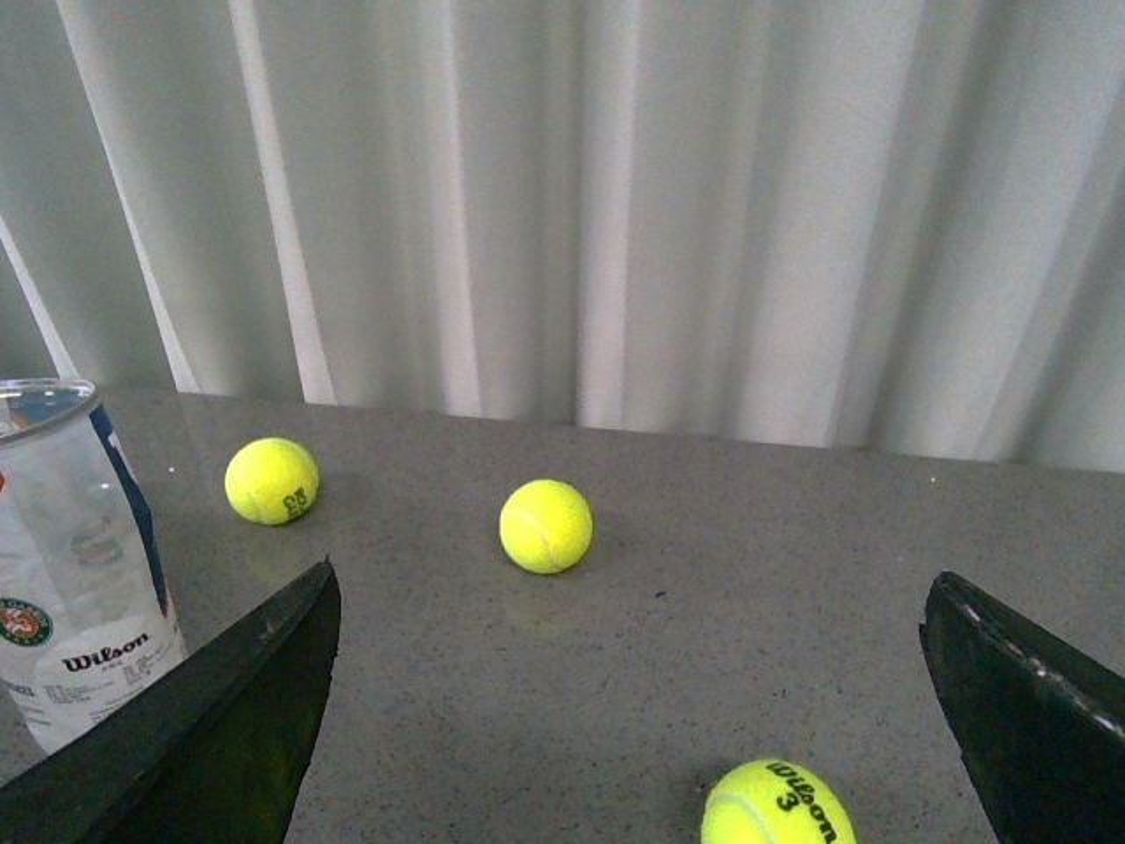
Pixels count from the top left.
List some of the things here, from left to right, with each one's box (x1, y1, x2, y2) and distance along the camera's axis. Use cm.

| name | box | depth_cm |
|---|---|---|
| yellow tennis ball | [225, 438, 320, 526] | 54.6 |
| yellow tennis ball | [499, 480, 592, 573] | 49.8 |
| yellow tennis ball | [701, 760, 856, 844] | 30.3 |

